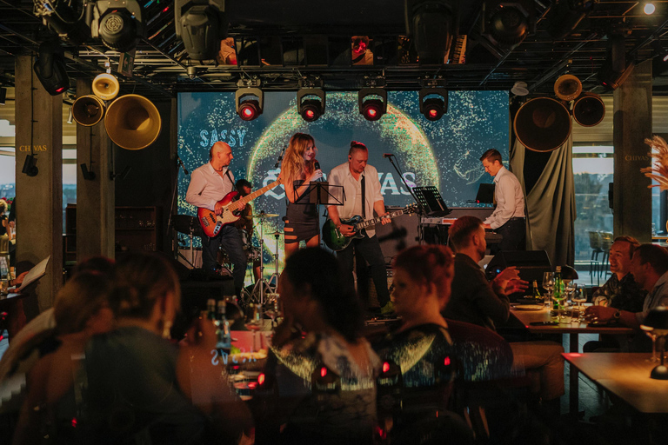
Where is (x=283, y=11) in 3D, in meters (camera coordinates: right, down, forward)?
(-0.66, -2.72, 7.48)

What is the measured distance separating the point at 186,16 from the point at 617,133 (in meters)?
6.21

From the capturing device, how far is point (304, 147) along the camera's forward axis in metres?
7.06

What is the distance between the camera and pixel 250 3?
7141mm

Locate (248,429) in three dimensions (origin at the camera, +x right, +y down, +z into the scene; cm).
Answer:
(-29, 71, 199)

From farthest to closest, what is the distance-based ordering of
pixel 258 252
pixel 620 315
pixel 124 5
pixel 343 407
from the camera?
1. pixel 258 252
2. pixel 124 5
3. pixel 620 315
4. pixel 343 407

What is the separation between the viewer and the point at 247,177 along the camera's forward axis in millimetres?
10523

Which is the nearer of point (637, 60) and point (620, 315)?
point (620, 315)

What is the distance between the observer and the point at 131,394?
1792mm

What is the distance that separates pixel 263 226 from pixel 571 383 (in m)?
7.42

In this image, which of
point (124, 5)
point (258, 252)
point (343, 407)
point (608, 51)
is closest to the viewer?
point (343, 407)

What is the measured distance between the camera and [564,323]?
11.7ft

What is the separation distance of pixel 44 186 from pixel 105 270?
600cm

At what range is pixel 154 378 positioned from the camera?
5.96 feet

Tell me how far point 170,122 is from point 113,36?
666 centimetres

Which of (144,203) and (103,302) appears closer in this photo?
(103,302)

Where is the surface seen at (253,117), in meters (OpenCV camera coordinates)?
(-1.20, -1.56, 8.67)

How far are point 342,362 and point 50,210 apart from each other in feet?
21.7

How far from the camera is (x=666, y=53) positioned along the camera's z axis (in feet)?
24.8

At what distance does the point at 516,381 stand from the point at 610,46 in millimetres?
5395

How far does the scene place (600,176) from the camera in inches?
471

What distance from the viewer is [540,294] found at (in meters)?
4.93
